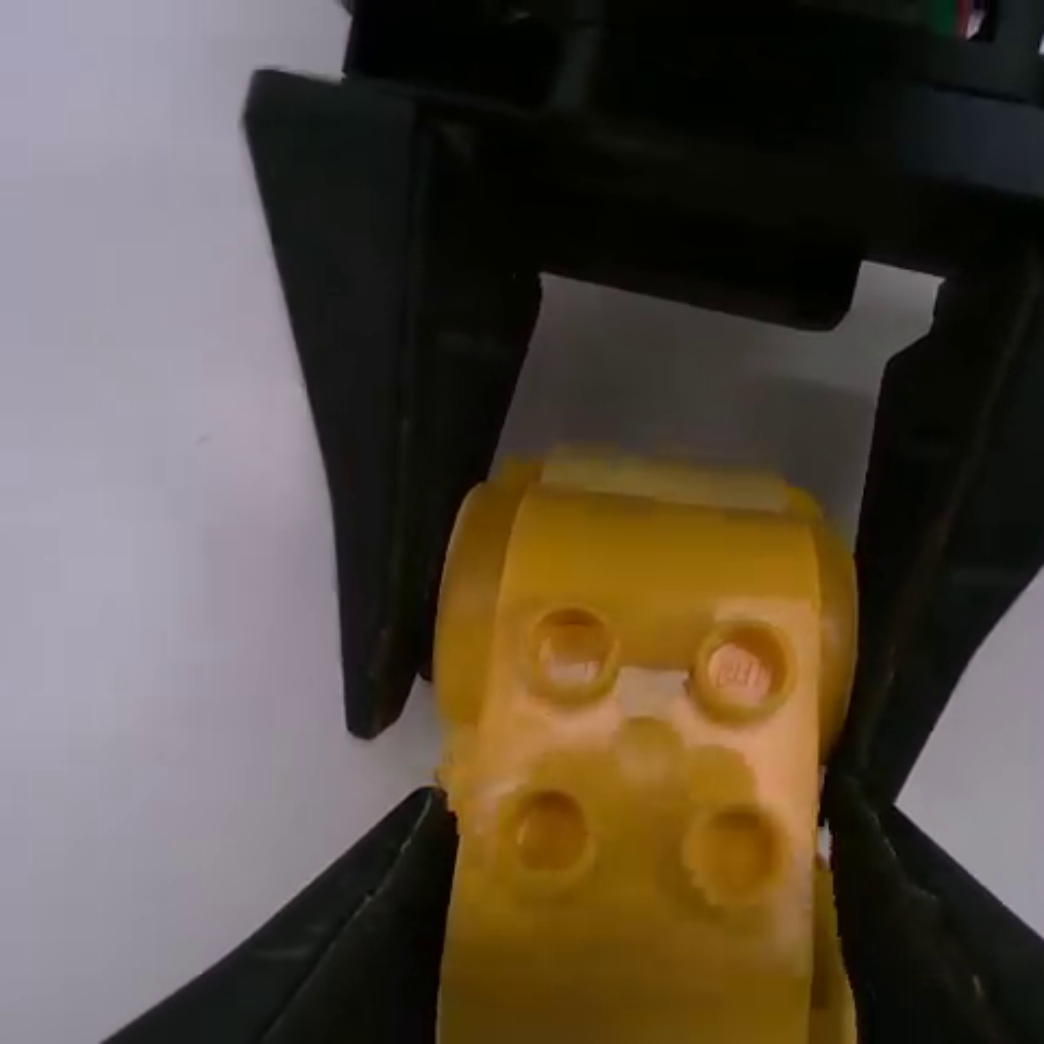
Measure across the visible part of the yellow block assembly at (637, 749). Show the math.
Actual span ≈ 4.1 cm
Endpoints: (446, 749), (827, 749)
Apparent span = 827 - 446 = 381 px
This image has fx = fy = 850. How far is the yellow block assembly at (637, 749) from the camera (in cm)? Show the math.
Distance = focal length * actual span / apparent span = 850 * 4.1 / 381 = 9.1 cm
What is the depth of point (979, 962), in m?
0.06
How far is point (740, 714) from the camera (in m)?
0.09
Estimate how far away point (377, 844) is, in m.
0.08
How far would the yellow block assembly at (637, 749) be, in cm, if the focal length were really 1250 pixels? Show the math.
Distance = focal length * actual span / apparent span = 1250 * 4.1 / 381 = 13.5 cm
